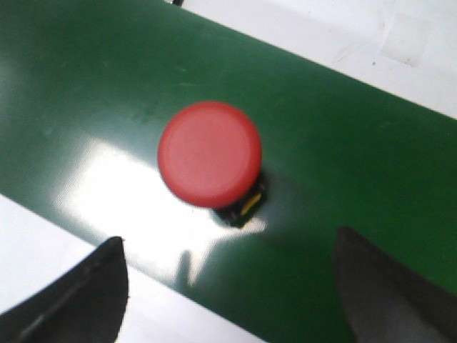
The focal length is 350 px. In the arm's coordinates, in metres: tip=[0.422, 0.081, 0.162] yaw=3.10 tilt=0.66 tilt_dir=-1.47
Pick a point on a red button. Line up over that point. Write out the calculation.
Red button: pixel (210, 146)
Where the gripper would land: (246, 261)
Error right in the image: about -0.007 m
Error up in the image: about 0.037 m
Image right, in the arm's axes = (cos(yaw), sin(yaw)) = (cos(3.10), sin(3.10)) = (-0.999, 0.042)
Image up, in the arm's axes = (-sin(yaw), cos(yaw)) = (-0.042, -0.999)
Move = error right * image right + error up * image up = -0.007 * (-0.999, 0.042) + 0.037 * (-0.042, -0.999) = (0.005, -0.037) m
New position = tip + move = (0.422, 0.081) + (0.005, -0.037) = (0.427, 0.044) m
Length of the move = sqrt(0.005^2 + (-0.037)^2) = 0.037 m
Lined up to begin with (within 0.02 m)? 0.037 >= 0.02, so no
